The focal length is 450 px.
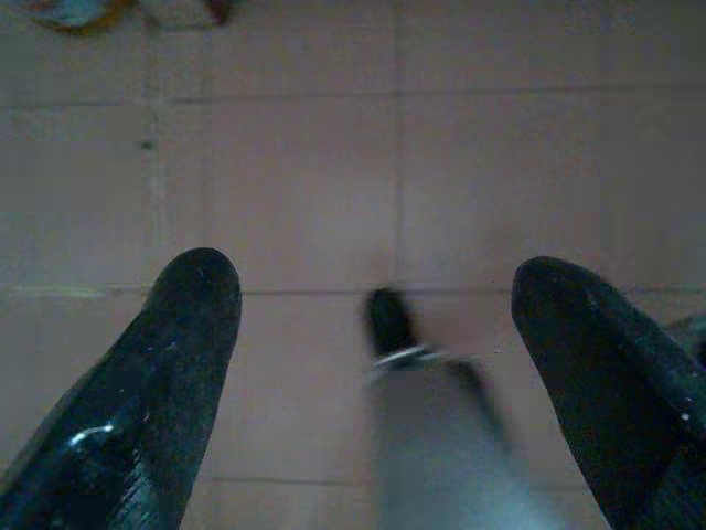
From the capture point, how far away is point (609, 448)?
71mm

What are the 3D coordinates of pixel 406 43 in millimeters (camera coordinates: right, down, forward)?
(73, -320, 649)

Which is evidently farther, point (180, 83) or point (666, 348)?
point (180, 83)

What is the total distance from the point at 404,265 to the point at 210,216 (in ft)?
0.942

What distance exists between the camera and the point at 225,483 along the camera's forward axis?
64.8cm

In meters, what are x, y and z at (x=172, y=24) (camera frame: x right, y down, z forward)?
(-0.257, -0.332, 0.618)

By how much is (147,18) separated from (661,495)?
71.7 centimetres

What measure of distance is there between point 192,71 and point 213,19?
78 mm

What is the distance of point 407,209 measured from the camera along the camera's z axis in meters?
0.647

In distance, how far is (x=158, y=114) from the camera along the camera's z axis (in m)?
0.640

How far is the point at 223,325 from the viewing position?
0.087m

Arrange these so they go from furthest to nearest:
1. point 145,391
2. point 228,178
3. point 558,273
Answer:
1. point 228,178
2. point 558,273
3. point 145,391

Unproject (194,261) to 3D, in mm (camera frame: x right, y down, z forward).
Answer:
(-32, 0, 87)

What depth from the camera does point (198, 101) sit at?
2.091 feet

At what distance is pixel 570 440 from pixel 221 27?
69.6 centimetres

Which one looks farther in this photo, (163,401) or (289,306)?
(289,306)

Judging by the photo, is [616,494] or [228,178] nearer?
[616,494]

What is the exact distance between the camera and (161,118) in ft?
2.096

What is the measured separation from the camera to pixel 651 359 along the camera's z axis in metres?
0.064

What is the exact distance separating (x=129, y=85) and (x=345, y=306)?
451mm

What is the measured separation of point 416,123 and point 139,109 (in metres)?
0.403

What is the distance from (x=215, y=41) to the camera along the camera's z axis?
639 millimetres

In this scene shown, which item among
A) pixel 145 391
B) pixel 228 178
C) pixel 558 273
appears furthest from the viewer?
pixel 228 178
